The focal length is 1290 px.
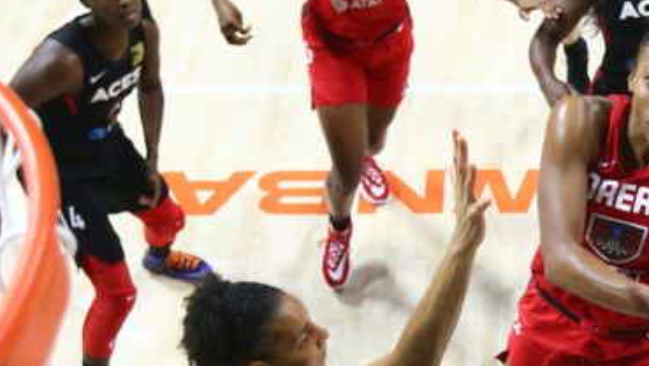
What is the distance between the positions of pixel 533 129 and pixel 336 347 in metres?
1.44

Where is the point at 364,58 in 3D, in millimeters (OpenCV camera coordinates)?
(140, -429, 4451)

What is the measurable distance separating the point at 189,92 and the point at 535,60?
2.08 m

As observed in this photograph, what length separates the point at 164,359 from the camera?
4543mm

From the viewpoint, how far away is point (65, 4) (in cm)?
638

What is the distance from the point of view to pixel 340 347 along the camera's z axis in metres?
4.53

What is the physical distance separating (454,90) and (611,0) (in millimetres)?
1667

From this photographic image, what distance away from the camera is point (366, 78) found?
4.52m

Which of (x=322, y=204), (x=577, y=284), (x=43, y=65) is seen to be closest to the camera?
(x=577, y=284)

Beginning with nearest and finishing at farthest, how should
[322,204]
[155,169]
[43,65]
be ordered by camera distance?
[43,65]
[155,169]
[322,204]

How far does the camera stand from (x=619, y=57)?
414 cm

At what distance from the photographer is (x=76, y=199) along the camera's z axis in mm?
3932

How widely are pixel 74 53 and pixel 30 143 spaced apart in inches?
58.0

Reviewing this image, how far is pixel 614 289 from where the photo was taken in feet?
9.66

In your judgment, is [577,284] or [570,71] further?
[570,71]

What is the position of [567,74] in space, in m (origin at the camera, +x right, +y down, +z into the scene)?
(1.03, -0.46, 5.46)

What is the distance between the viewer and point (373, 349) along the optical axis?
451 cm

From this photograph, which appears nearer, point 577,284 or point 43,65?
point 577,284

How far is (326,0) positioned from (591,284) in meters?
1.73

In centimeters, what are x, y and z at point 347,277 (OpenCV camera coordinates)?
(9, 35, 479)

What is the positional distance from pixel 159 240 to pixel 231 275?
1.09 feet

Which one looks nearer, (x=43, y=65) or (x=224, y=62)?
(x=43, y=65)

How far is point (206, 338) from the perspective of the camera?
8.75ft
